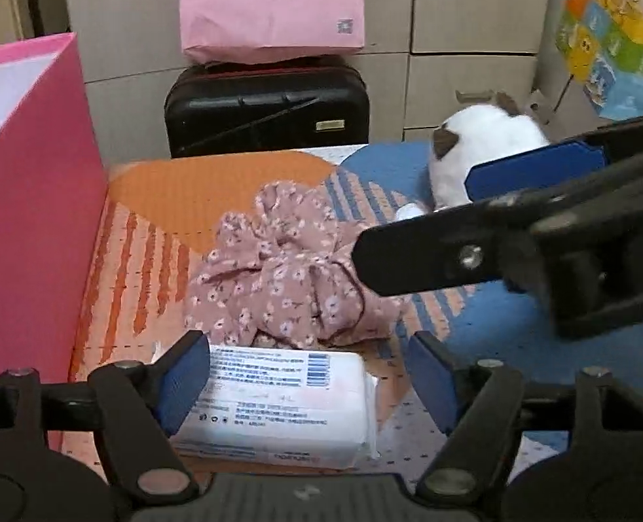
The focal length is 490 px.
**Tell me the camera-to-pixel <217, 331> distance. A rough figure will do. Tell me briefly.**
21 cm from the camera.

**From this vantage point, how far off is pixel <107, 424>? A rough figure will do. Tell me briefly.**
It's about 8 cm away.

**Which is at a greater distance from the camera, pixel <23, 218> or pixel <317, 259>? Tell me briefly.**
Pixel <317, 259> is further.

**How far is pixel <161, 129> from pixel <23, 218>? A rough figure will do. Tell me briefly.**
Estimated: 88 cm.

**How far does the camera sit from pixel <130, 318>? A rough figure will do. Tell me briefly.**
Maybe 22 cm.

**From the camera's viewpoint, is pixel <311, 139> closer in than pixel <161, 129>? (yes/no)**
yes

